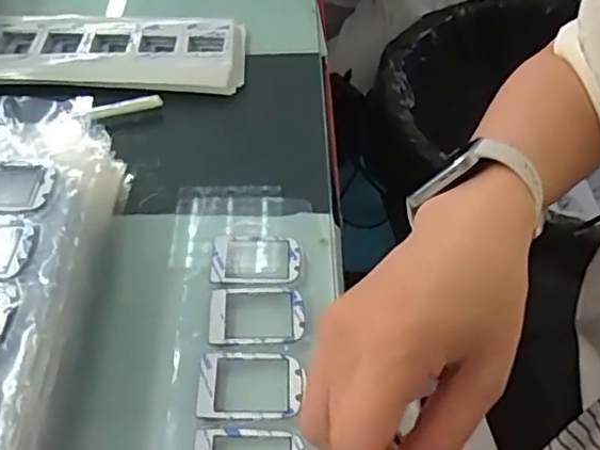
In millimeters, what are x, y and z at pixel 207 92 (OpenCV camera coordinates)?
(-70, -100, 470)

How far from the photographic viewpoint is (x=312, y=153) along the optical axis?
1.602 feet

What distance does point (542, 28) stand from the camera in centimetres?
102.9

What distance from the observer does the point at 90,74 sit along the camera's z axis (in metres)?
0.468

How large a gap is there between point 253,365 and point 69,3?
0.539m

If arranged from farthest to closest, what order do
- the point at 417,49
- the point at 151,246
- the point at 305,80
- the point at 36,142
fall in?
1. the point at 417,49
2. the point at 305,80
3. the point at 151,246
4. the point at 36,142

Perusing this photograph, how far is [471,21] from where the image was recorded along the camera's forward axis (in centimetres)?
98.4

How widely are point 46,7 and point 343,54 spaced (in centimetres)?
50.7

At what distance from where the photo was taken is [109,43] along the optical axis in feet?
1.661

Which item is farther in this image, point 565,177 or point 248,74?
point 248,74

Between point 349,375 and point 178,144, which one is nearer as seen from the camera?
point 349,375

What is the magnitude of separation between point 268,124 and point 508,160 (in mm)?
232

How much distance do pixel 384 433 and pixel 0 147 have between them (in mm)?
248

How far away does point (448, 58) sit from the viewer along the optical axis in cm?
95.6

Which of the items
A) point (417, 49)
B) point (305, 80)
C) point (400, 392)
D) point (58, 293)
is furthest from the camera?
point (417, 49)

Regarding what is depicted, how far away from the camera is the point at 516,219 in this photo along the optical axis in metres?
0.277

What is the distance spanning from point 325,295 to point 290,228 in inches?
2.18

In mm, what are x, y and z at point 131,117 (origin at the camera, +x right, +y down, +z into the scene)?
(-123, -79, 454)

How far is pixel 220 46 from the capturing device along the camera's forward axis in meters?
0.509

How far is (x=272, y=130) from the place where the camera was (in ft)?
1.592

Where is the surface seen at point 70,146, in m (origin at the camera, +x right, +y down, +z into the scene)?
(-0.126, -0.043, 0.338)

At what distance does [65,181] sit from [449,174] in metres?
0.192

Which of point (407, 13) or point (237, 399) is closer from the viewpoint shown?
point (237, 399)
